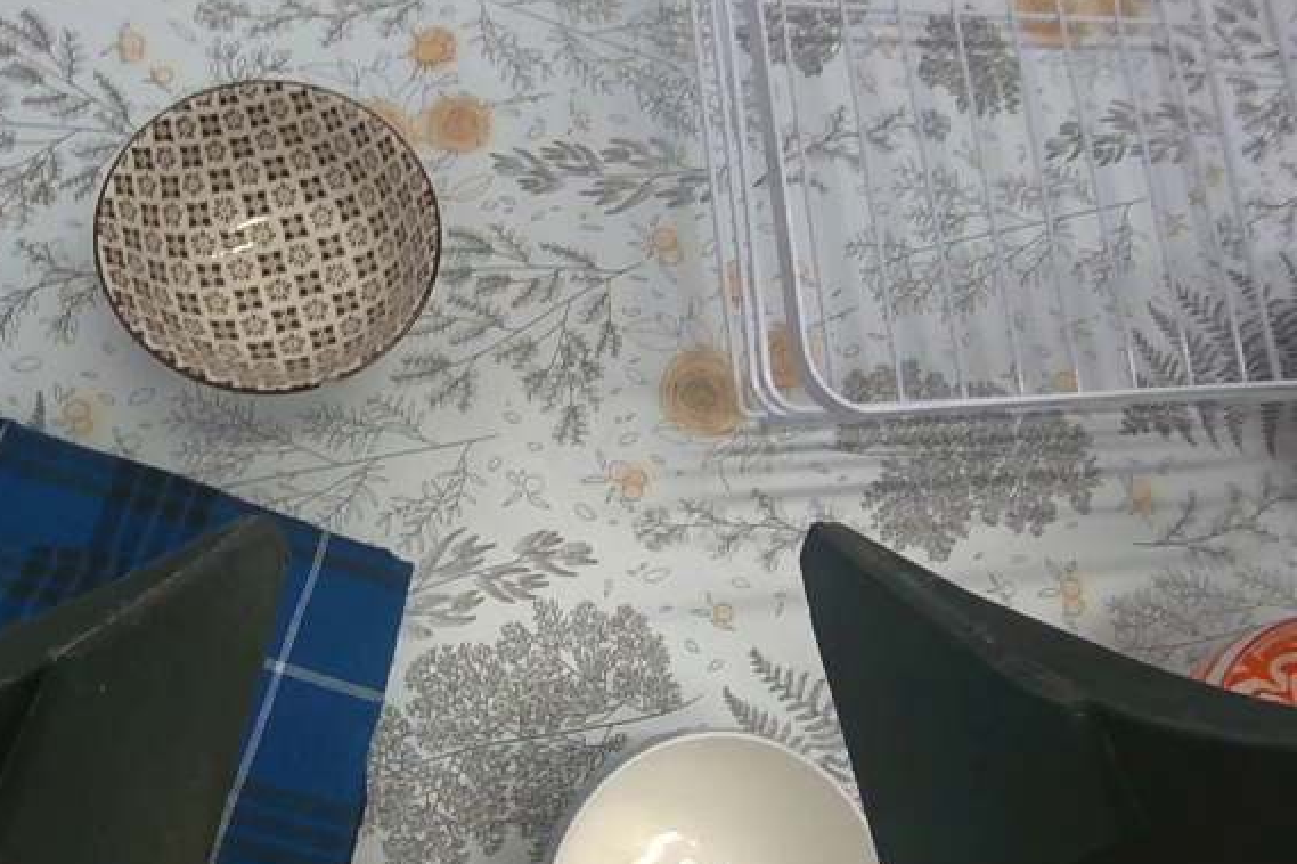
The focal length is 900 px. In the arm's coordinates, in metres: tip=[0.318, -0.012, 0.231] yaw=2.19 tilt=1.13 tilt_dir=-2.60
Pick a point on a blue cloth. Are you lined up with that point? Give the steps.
Blue cloth: pixel (17, 520)
Going straight down, the gripper lands at: (454, 609)
Error right in the picture ≈ -0.157 m
Error up in the picture ≈ 0.026 m
Picture right, in the arm's axes = (cos(yaw), sin(yaw)) = (cos(2.19), sin(2.19)) = (-0.580, 0.814)
Picture up, in the arm's axes = (-sin(yaw), cos(yaw)) = (-0.814, -0.580)
Move = error right × picture right + error up × picture up = -0.157 × (-0.580, 0.814) + 0.026 × (-0.814, -0.580) = (0.070, -0.143) m
Target = tip + move = (0.318, -0.012) + (0.070, -0.143) = (0.388, -0.155) m
Length of the move = √(0.070² + (-0.143)²) = 0.159 m
Lined up (within 0.02 m)? 0.159 ≥ 0.02, so no
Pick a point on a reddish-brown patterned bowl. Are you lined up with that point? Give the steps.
Reddish-brown patterned bowl: pixel (265, 217)
Going straight down, the gripper lands at: (454, 609)
Error right in the picture ≈ -0.082 m
Error up in the picture ≈ 0.152 m
Picture right, in the arm's axes = (cos(yaw), sin(yaw)) = (cos(2.19), sin(2.19)) = (-0.580, 0.814)
Picture up, in the arm's axes = (-sin(yaw), cos(yaw)) = (-0.814, -0.580)
Move = error right × picture right + error up × picture up = -0.082 × (-0.580, 0.814) + 0.152 × (-0.814, -0.580) = (-0.076, -0.155) m
Target = tip + move = (0.318, -0.012) + (-0.076, -0.155) = (0.242, -0.167) m
Length of the move = √((-0.076)² + (-0.155)²) = 0.173 m
Lined up (within 0.02 m)? 0.173 ≥ 0.02, so no
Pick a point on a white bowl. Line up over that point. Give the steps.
White bowl: pixel (716, 856)
Going straight down, the gripper lands at: (454, 609)
Error right in the picture ≈ 0.105 m
Error up in the picture ≈ -0.093 m
Picture right, in the arm's axes = (cos(yaw), sin(yaw)) = (cos(2.19), sin(2.19)) = (-0.580, 0.814)
Picture up, in the arm's axes = (-sin(yaw), cos(yaw)) = (-0.814, -0.580)
Move = error right × picture right + error up × picture up = 0.105 × (-0.580, 0.814) + (-0.093) × (-0.814, -0.580) = (0.015, 0.139) m
Target = tip + move = (0.318, -0.012) + (0.015, 0.139) = (0.333, 0.127) m
Length of the move = √(0.015² + 0.139²) = 0.140 m
Lined up before the move (within 0.02 m)? 0.140 ≥ 0.02, so no
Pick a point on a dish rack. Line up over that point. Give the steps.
Dish rack: pixel (1006, 178)
Going straight down, the gripper lands at: (454, 609)
Error right in the picture ≈ 0.262 m
Error up in the picture ≈ 0.210 m
Picture right, in the arm's axes = (cos(yaw), sin(yaw)) = (cos(2.19), sin(2.19)) = (-0.580, 0.814)
Picture up, in the arm's axes = (-sin(yaw), cos(yaw)) = (-0.814, -0.580)
Move = error right × picture right + error up × picture up = 0.262 × (-0.580, 0.814) + 0.210 × (-0.814, -0.580) = (-0.323, 0.091) m
Target = tip + move = (0.318, -0.012) + (-0.323, 0.091) = (-0.005, 0.079) m
Length of the move = √((-0.323)² + 0.091²) = 0.336 m
Lined up before the move (within 0.02 m)? 0.336 ≥ 0.02, so no
